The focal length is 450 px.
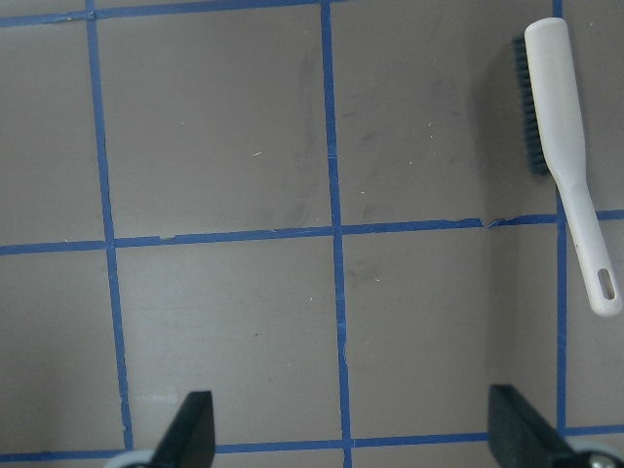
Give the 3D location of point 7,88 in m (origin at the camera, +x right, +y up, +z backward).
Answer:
(-0.322, 0.155, -0.473)

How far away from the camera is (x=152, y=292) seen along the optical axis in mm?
491

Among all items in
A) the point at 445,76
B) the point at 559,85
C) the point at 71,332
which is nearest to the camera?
the point at 559,85

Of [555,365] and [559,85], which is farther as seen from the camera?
[555,365]

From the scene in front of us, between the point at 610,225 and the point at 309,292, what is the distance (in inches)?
12.85

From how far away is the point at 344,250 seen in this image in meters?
0.483

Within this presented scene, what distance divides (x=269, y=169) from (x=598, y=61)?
355 millimetres

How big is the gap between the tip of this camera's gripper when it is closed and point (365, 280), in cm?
32.8

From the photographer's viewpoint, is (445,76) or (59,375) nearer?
(445,76)

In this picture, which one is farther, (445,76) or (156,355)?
(156,355)

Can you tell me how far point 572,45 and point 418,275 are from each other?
283 mm

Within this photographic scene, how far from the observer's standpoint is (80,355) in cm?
49.8

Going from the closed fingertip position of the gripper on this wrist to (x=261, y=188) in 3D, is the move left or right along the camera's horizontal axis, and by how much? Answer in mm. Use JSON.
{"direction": "left", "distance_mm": 67}

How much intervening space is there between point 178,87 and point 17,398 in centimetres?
38.9

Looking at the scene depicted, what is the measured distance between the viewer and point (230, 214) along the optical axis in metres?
0.481

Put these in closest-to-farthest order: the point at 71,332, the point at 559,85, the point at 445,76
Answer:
1. the point at 559,85
2. the point at 445,76
3. the point at 71,332

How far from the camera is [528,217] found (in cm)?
47.7

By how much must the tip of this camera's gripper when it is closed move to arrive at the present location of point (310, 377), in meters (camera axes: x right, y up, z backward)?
(-0.015, -0.098, -0.336)

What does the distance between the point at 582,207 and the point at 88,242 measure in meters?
0.495

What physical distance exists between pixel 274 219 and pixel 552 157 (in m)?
0.277

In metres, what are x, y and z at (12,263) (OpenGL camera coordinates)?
(-0.327, -0.031, -0.490)

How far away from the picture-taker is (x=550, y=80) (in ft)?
1.354

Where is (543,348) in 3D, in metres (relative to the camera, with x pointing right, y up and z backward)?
(0.249, -0.122, -0.489)

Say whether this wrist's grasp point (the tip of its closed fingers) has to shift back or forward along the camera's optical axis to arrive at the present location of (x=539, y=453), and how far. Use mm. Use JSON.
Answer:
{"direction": "back", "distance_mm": 49}

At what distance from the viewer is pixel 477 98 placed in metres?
0.466

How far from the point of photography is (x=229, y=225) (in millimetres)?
483

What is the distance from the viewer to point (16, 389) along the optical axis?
503 mm
